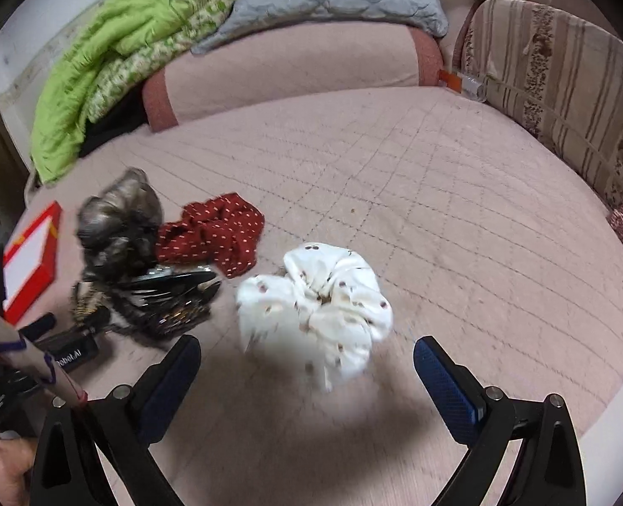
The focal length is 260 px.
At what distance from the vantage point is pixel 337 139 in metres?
0.326

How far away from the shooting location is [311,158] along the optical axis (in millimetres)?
299

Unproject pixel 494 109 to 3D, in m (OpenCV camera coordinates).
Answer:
(0.441, -0.350, 0.428)

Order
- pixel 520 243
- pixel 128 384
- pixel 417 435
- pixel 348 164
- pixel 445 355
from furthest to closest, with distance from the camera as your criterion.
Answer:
pixel 348 164
pixel 520 243
pixel 128 384
pixel 417 435
pixel 445 355

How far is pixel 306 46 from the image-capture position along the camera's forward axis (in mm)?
459

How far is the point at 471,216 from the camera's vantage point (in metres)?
0.208

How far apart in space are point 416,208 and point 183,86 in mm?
597

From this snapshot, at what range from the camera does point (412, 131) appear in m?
0.330

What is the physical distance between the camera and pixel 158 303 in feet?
0.473

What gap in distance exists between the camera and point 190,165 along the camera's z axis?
1.087ft

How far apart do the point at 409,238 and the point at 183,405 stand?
0.208 m

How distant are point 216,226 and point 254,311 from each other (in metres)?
0.097

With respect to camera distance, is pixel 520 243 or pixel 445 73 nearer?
pixel 520 243

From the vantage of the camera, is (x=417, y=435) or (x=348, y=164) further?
(x=348, y=164)

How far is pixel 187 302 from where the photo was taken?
150mm

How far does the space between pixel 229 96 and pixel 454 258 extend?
58.6 centimetres

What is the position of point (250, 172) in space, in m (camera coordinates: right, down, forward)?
(-0.072, -0.097, 0.293)

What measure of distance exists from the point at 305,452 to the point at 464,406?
0.302 feet

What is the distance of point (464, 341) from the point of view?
0.138 metres

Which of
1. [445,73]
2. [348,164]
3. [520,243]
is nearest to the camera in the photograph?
[520,243]

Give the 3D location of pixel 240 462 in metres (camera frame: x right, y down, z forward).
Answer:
(-0.040, 0.116, 0.104)

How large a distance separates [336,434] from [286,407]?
0.033 meters

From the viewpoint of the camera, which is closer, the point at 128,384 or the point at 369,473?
the point at 369,473
